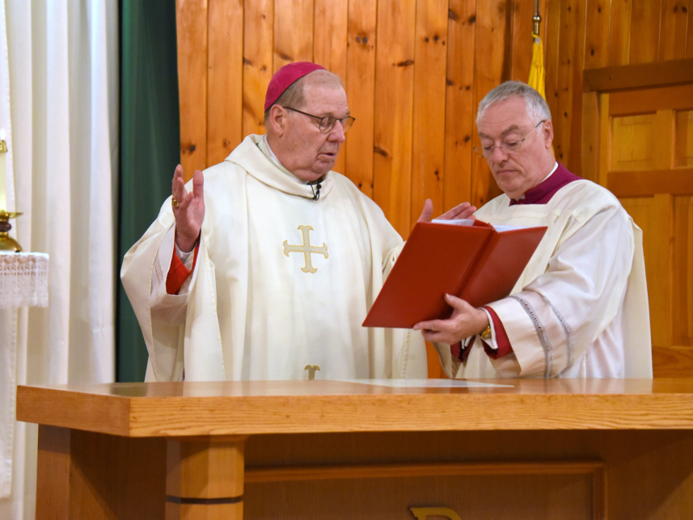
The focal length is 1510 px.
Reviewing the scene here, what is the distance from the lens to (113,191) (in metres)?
7.15

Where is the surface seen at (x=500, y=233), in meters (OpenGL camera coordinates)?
(0.42, 0.07, -4.11)

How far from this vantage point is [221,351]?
17.5 feet

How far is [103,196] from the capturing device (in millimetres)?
6910

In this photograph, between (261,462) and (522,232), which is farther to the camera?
(522,232)

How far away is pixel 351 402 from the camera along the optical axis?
2.77 meters

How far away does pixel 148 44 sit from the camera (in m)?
7.33

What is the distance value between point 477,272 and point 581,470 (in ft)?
3.23

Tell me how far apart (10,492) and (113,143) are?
1.81 meters

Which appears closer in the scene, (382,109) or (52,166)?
(52,166)

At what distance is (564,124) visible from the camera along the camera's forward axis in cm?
995

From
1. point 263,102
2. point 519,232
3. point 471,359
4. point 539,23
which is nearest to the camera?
point 519,232

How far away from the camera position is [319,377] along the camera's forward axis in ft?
18.9

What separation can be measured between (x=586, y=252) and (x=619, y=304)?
244mm

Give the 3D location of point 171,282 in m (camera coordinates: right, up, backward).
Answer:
(-0.58, -0.08, -5.06)

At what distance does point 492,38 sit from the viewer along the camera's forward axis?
9021 mm

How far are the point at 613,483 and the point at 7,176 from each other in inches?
131

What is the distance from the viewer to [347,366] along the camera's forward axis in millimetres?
5875

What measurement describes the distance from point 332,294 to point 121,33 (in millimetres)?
2010

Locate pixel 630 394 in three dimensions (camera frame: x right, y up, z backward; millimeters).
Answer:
(583, -276, -3108)

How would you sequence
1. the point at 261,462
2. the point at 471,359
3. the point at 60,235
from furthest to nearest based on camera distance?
the point at 60,235
the point at 471,359
the point at 261,462

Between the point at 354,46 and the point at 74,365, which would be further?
the point at 354,46

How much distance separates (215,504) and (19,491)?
3824mm
